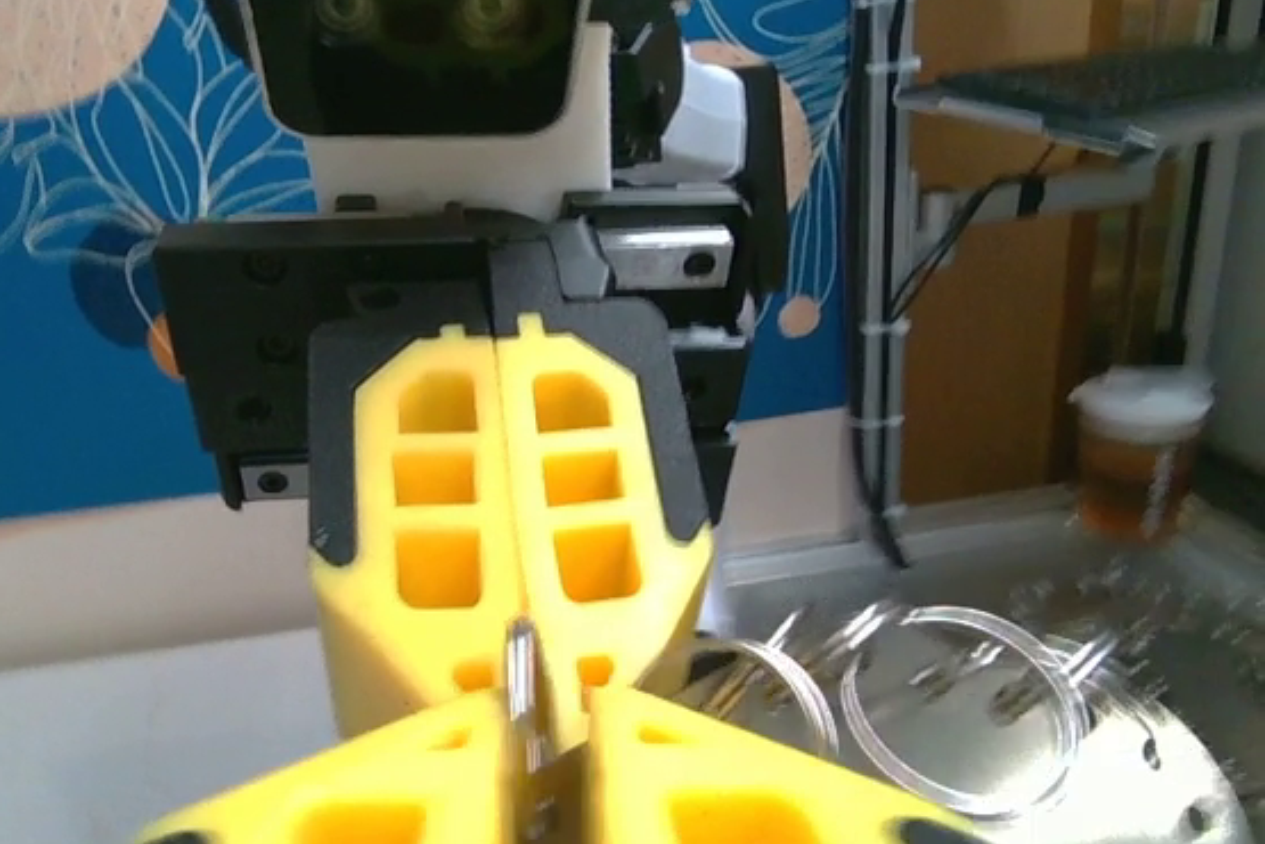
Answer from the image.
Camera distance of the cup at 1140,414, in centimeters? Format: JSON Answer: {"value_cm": 71.3}
